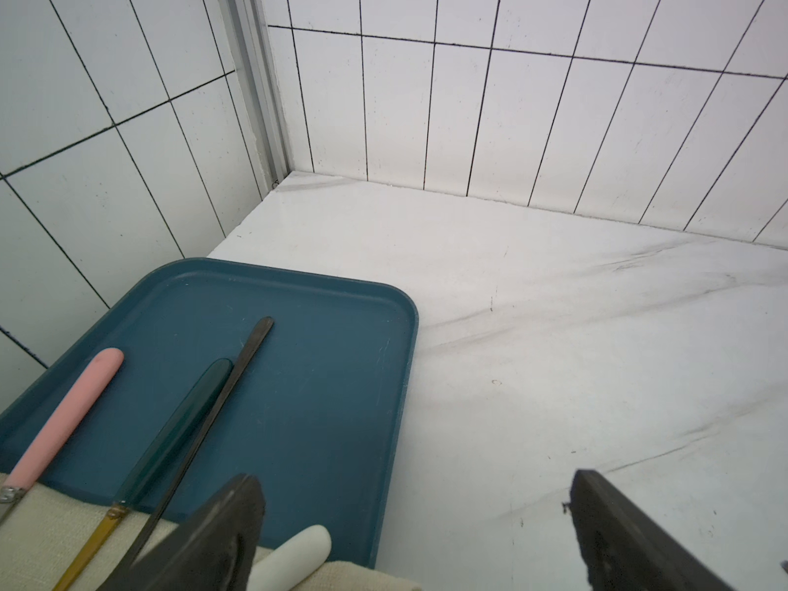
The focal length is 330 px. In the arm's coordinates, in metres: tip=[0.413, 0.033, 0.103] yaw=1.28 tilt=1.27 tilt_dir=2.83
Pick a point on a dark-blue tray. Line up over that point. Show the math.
Dark-blue tray: pixel (316, 389)
Spot straight below the gripper: (390, 558)
Gap right in the picture ≈ -0.051 m
Gap up in the picture ≈ 0.086 m
Picture right, in the arm's axes = (cos(yaw), sin(yaw)) = (cos(1.28), sin(1.28)) = (0.287, 0.958)
Picture up, in the arm's axes = (-sin(yaw), cos(yaw)) = (-0.958, 0.287)
Move = gap right × picture right + gap up × picture up = -0.051 × (0.287, 0.958) + 0.086 × (-0.958, 0.287) = (-0.097, -0.024) m
Target = tip + move = (0.413, 0.033) + (-0.097, -0.024) = (0.316, 0.009) m
Length of the move = √((-0.097)² + (-0.024)²) = 0.100 m
Already lined up (within 0.02 m)? 0.100 ≥ 0.02, so no
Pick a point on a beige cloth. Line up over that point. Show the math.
Beige cloth: pixel (45, 532)
Spot straight below the gripper: (390, 558)
Gap right in the picture ≈ -0.167 m
Gap up in the picture ≈ 0.008 m
Picture right, in the arm's axes = (cos(yaw), sin(yaw)) = (cos(1.28), sin(1.28)) = (0.287, 0.958)
Picture up, in the arm's axes = (-sin(yaw), cos(yaw)) = (-0.958, 0.287)
Move = gap right × picture right + gap up × picture up = -0.167 × (0.287, 0.958) + 0.008 × (-0.958, 0.287) = (-0.056, -0.158) m
Target = tip + move = (0.413, 0.033) + (-0.056, -0.158) = (0.357, -0.125) m
Length of the move = √((-0.056)² + (-0.158)²) = 0.168 m
Already lined up (within 0.02 m)? 0.168 ≥ 0.02, so no
